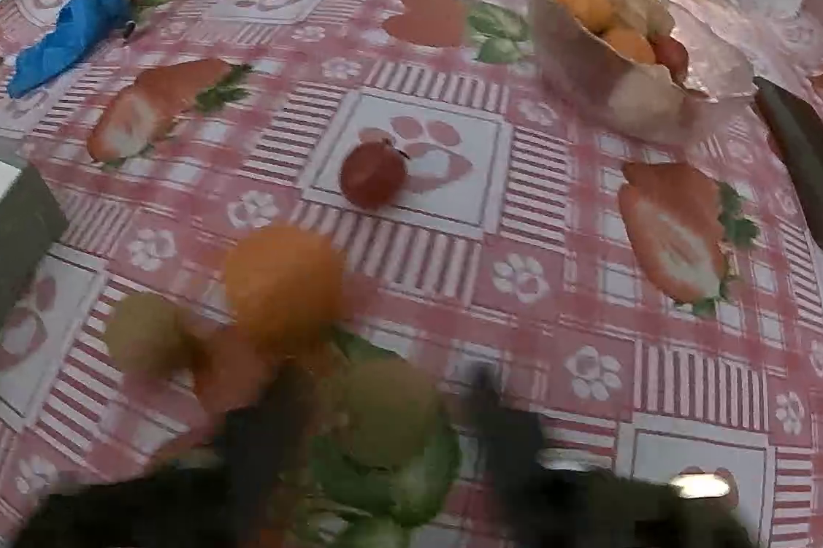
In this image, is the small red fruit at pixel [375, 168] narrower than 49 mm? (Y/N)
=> Y
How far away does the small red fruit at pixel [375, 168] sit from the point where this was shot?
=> 149 mm
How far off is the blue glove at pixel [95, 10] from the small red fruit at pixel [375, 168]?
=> 252 mm
